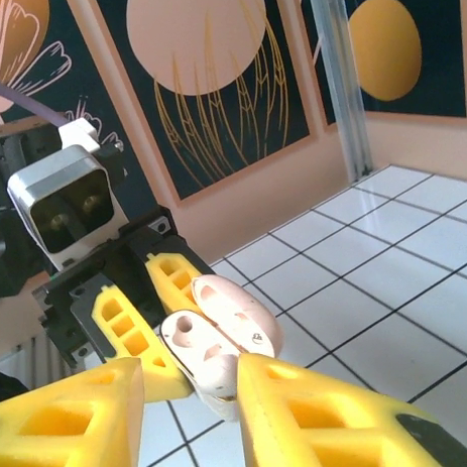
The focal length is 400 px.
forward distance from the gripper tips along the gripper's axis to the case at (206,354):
0.061 m
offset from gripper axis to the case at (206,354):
right 0.009 m / down 0.052 m
